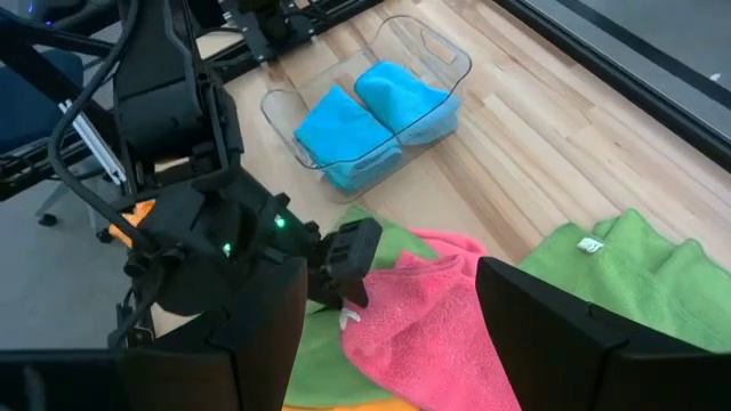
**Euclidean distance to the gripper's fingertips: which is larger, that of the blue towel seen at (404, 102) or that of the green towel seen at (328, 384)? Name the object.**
The blue towel.

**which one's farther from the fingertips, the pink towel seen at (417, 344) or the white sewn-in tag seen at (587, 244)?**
The white sewn-in tag.

